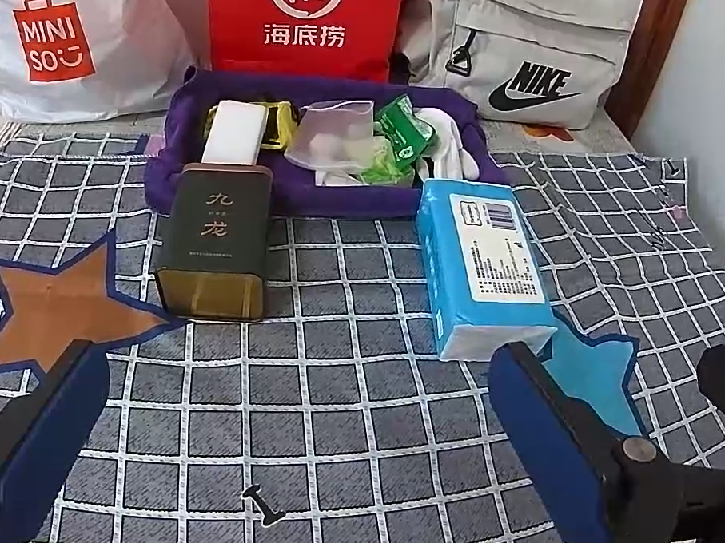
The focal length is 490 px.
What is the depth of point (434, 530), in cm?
26.5
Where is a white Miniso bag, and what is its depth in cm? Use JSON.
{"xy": [60, 7], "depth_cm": 41.9}
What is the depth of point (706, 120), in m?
0.574
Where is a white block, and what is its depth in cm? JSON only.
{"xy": [233, 131], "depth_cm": 48.1}
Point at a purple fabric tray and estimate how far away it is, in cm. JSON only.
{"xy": [164, 179], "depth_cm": 43.0}
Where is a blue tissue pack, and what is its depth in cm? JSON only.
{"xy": [483, 271], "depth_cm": 35.8}
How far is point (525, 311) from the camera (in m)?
0.334
